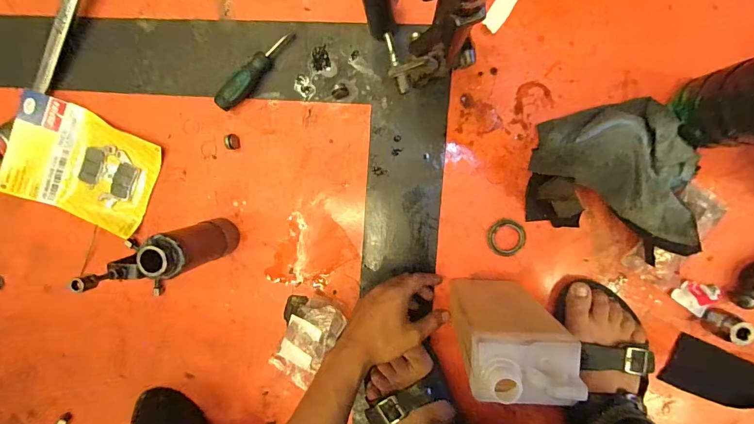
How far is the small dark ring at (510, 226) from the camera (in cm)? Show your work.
Edge pixels: (486, 237), (526, 237)
Actual size across the line of sight ≈ 5.4 cm
Size in the image = 526 - 486 = 40 px
Focal length ≈ 380 px
Depth = focal length * actual size / size in the image = 380 * 5.4 / 40 = 51.3 cm
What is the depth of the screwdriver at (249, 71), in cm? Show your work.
Edge pixels: (293, 32), (218, 107)
Actual size across the line of sight ≈ 13.9 cm
Size in the image = sqrt((293 - 218)^2 + (107 - 32)^2) = 106 px
Depth = focal length * actual size / size in the image = 380 * 13.9 / 106 = 49.8 cm
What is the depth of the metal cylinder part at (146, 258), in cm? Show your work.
Edge pixels: (70, 285), (238, 244)
Actual size across the line of sight ≈ 21.6 cm
Size in the image = sqrt((238 - 70)^2 + (285 - 244)^2) = 173 px
Depth = focal length * actual size / size in the image = 380 * 21.6 / 173 = 47.4 cm
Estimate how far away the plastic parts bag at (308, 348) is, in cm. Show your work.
Edge pixels: (325, 298), (281, 371)
Actual size across the line of sight ≈ 12.0 cm
Size in the image = sqrt((325 - 281)^2 + (371 - 298)^2) = 85 px
Depth = focal length * actual size / size in the image = 380 * 12.0 / 85 = 53.6 cm
